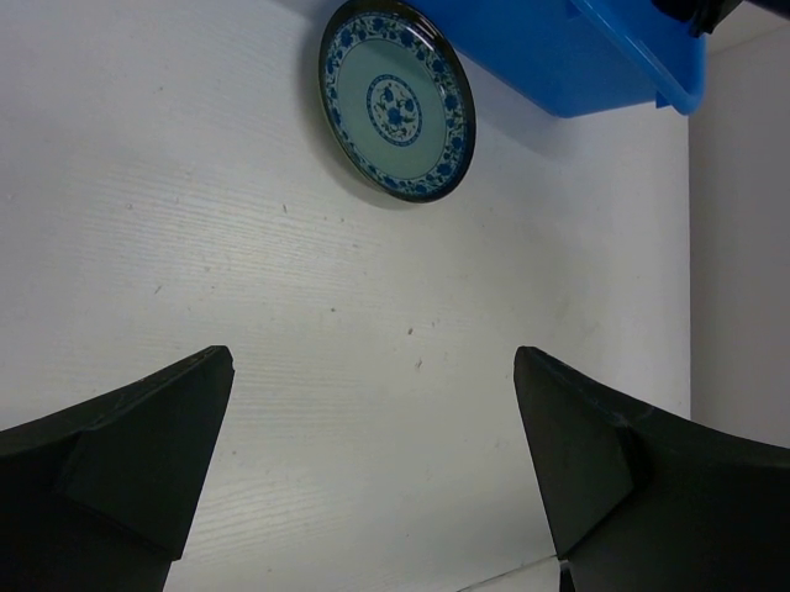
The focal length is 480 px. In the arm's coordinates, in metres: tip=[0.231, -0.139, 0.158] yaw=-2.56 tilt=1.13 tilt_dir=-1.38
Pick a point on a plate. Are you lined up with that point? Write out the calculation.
Plate: at (396, 95)
Where the gripper would land if it went straight down: (212, 354)
Offset right in the picture ≈ 0.129 m
Offset up in the picture ≈ 0.194 m
Picture right, in the arm's axes = (cos(yaw), sin(yaw)) = (cos(-2.56), sin(-2.56)) = (-0.836, -0.549)
Picture up, in the arm's axes = (-sin(yaw), cos(yaw)) = (0.549, -0.836)
Move = offset right × picture right + offset up × picture up = 0.129 × (-0.836, -0.549) + 0.194 × (0.549, -0.836) = (-0.001, -0.233) m
Target = tip + move = (0.231, -0.139) + (-0.001, -0.233) = (0.230, -0.372) m
Distance to move = √((-0.001)² + (-0.233)²) = 0.233 m
Lined up (within 0.02 m)? 0.233 ≥ 0.02, so no
